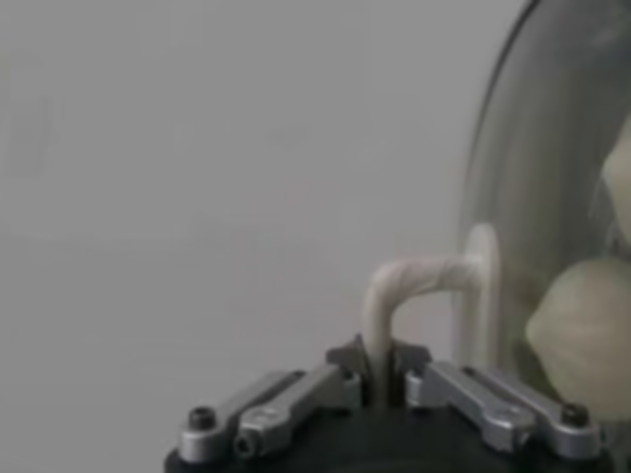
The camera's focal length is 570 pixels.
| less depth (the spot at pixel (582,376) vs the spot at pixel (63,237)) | the spot at pixel (582,376) |
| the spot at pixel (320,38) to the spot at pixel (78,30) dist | 225 mm |
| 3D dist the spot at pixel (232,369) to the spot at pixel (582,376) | 364 mm |
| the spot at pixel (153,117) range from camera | 532 mm |
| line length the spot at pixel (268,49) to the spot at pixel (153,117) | 126 mm |
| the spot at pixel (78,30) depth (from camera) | 526 mm |
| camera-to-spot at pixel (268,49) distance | 535 mm |
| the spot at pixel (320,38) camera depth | 537 mm |
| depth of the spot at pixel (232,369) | 540 mm |
